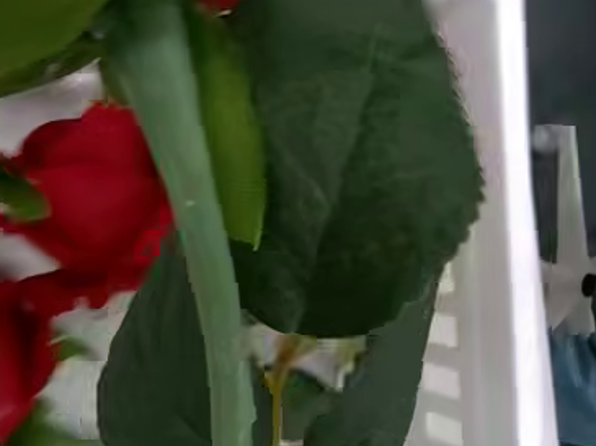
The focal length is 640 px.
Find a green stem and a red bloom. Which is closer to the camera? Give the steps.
Green stem: pixel (147, 48), depth ≈ 6.1 cm
Red bloom: pixel (106, 205), depth ≈ 20.3 cm
Depths: 6.1 < 20.3
Closer to the camera: green stem
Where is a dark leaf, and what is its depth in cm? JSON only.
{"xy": [371, 160], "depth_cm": 6.7}
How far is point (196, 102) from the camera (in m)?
0.06
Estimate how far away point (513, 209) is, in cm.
25.8
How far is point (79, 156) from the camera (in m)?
0.20
